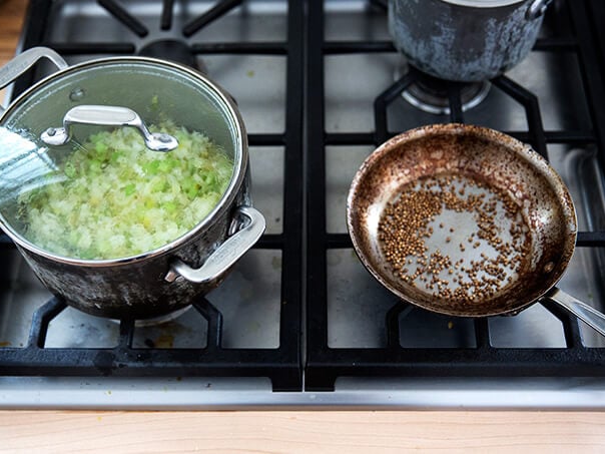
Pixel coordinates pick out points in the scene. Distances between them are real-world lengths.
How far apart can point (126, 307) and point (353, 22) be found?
0.61 m

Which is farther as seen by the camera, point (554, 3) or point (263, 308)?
point (554, 3)

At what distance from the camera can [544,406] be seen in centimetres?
79

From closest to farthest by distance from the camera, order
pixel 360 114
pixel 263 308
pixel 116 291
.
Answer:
pixel 116 291 < pixel 263 308 < pixel 360 114

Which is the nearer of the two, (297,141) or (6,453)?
(6,453)

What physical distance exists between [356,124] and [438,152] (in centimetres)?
14

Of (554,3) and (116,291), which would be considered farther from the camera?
(554,3)

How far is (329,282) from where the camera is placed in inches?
34.9

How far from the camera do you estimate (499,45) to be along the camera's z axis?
0.87m

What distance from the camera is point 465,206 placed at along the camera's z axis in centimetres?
91

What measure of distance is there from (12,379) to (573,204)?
0.71 metres

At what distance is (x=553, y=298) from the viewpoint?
77 cm

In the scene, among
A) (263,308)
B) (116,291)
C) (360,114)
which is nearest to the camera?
(116,291)

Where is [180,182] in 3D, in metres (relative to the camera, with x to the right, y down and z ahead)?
(-0.13, -0.05, 0.75)

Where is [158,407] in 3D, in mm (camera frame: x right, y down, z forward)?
(-165, 207, 790)

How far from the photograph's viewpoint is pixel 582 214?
3.07ft

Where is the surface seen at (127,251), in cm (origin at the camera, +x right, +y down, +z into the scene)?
(-18, 2, 70)

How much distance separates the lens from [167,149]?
0.72 metres

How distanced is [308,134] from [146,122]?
0.23 meters

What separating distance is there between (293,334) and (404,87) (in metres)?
0.40

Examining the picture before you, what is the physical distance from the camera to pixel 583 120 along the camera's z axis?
1015 millimetres

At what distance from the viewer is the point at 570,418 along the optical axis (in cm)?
79

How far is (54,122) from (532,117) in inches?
24.4
